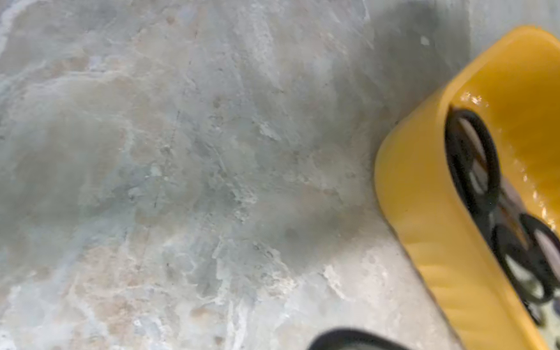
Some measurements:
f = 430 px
The surface at column 141, row 164 — depth? [cm] Return JSON. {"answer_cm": 21.9}
From the viewpoint of this shot, is the surface at column 539, row 342 under 12 cm away? Return JSON. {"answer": false}
What is the depth value of the surface at column 22, row 208? [cm] Return JSON. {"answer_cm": 18.7}
Check whether the distance from the camera to the surface at column 174, row 276 exceeds 10 cm. Return JSON. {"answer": true}
